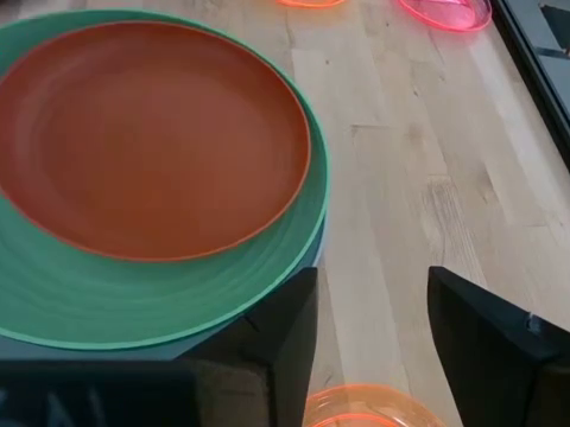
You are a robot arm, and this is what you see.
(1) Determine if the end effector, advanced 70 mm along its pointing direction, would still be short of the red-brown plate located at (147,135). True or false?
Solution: true
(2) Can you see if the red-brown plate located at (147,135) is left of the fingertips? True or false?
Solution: true
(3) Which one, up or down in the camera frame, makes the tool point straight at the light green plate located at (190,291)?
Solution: down
